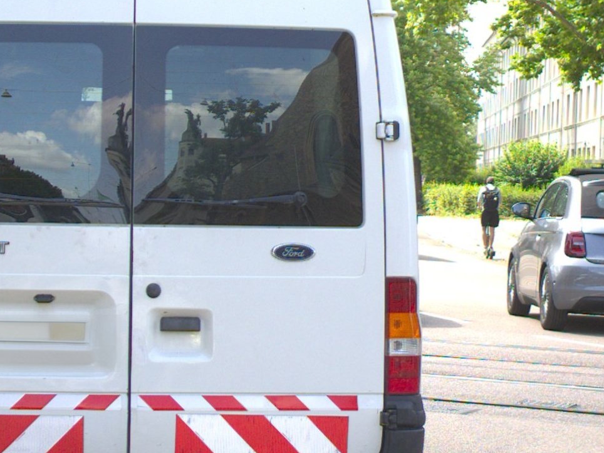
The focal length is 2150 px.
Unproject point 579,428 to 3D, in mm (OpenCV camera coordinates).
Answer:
(1558, 1129, 12143)

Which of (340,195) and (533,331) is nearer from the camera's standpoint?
(340,195)

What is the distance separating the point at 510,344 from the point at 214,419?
1161cm

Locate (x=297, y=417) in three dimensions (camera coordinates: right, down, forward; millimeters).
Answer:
(-15, 601, 6825)

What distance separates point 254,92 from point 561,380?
20.2 ft

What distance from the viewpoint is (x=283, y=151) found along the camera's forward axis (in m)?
9.41

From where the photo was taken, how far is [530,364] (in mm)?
16060

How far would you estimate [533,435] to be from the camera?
38.9 feet

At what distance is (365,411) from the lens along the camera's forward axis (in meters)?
6.81

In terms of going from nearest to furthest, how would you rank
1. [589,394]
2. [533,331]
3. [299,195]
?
1. [299,195]
2. [589,394]
3. [533,331]

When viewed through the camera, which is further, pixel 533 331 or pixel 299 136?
pixel 533 331

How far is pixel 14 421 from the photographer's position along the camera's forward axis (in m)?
6.70

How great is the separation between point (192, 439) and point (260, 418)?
228 mm

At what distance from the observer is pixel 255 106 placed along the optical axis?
9348mm

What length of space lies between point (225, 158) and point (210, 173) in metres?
0.09

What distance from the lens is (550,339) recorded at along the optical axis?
1908 centimetres

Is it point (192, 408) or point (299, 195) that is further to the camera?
point (299, 195)

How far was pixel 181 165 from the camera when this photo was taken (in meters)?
9.34

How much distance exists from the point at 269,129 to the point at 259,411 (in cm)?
281

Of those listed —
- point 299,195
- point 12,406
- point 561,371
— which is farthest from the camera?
point 561,371

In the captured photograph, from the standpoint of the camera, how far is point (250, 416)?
22.3ft

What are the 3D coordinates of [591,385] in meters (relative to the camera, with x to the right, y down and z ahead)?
(1.97, 1.07, 14.66)

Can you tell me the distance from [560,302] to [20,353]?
14.4 meters
